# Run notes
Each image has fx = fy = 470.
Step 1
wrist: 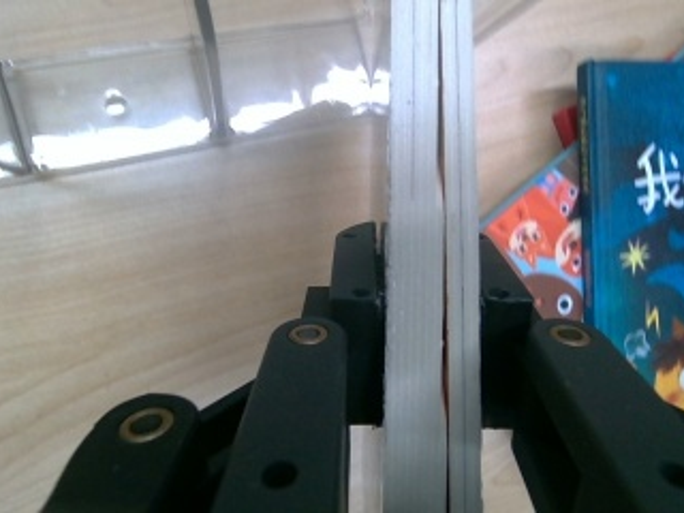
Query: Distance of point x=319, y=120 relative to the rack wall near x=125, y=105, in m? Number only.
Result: 0.086
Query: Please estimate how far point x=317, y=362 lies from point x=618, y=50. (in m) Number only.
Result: 0.283
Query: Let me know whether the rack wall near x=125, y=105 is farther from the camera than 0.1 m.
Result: yes
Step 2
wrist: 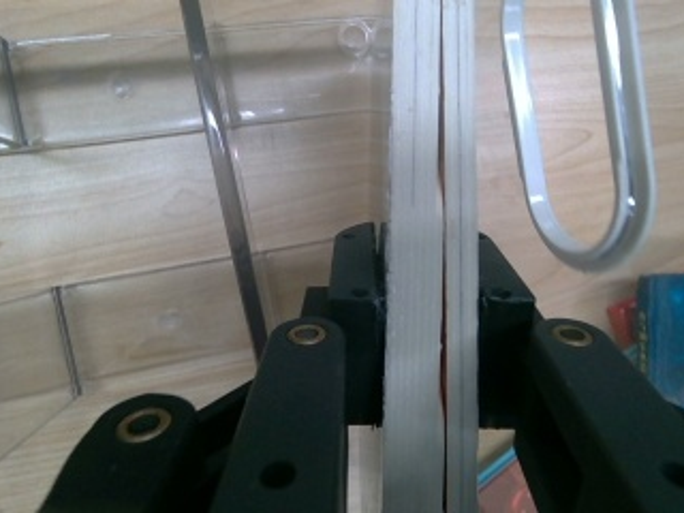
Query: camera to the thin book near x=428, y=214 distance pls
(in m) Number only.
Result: 0.072
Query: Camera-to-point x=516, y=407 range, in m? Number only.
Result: 0.077
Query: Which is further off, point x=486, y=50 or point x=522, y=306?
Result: point x=486, y=50
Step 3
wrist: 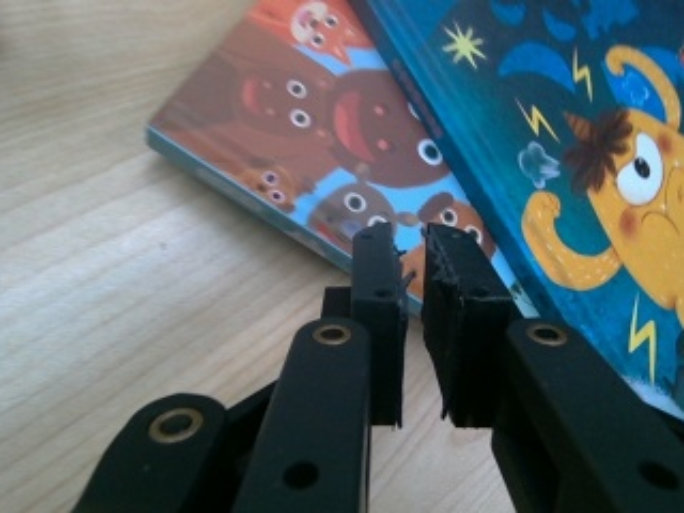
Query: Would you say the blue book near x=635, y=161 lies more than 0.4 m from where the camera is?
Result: no
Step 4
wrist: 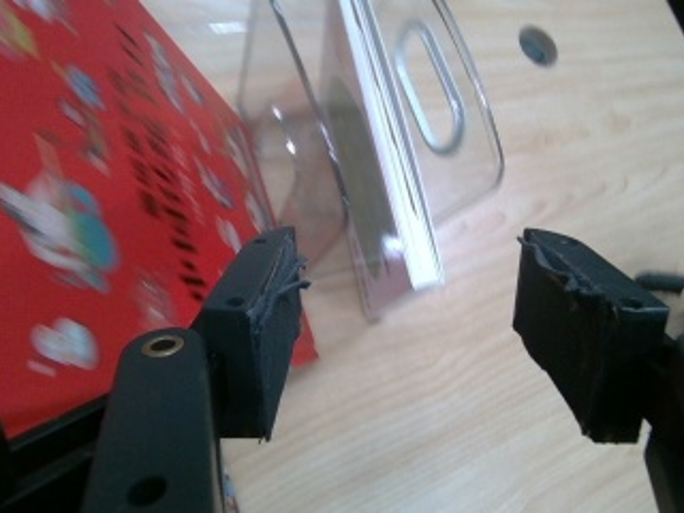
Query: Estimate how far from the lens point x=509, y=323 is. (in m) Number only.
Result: 0.372
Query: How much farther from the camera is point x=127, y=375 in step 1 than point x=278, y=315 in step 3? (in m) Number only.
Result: 0.075
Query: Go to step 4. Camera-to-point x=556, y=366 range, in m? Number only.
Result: 0.086
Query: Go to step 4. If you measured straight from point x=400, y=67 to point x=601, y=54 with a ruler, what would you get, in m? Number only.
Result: 0.378
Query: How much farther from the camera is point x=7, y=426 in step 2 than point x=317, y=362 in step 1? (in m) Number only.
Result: 0.126
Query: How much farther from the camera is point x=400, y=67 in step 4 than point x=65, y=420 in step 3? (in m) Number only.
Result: 0.143
